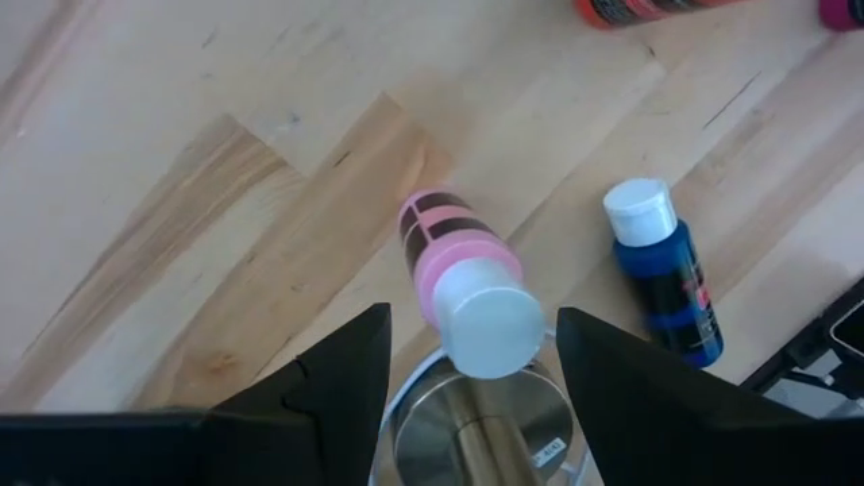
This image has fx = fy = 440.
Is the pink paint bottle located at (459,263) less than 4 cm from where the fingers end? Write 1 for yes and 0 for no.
1
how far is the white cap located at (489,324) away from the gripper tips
0.3 cm.
